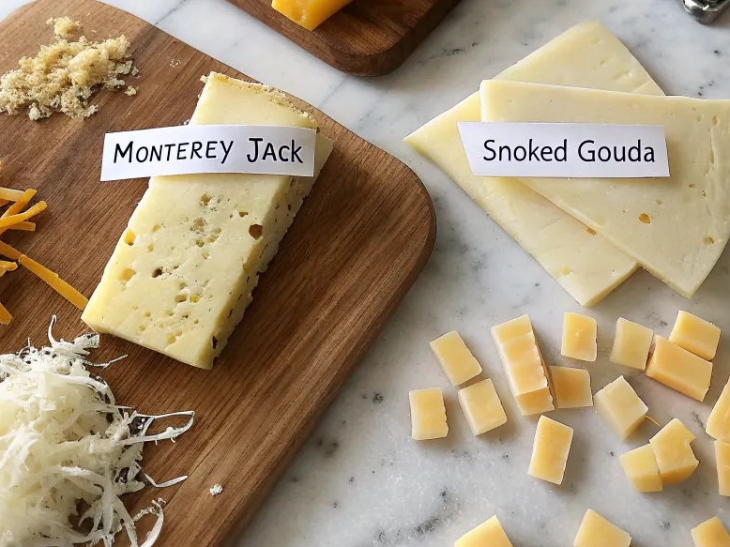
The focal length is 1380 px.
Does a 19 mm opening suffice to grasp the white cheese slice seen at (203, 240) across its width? No
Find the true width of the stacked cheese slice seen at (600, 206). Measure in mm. 80 mm
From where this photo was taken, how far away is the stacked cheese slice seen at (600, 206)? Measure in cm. 49.7 cm
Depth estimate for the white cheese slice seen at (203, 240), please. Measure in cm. 47.3 cm
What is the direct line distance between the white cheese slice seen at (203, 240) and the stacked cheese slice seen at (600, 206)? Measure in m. 0.142 m
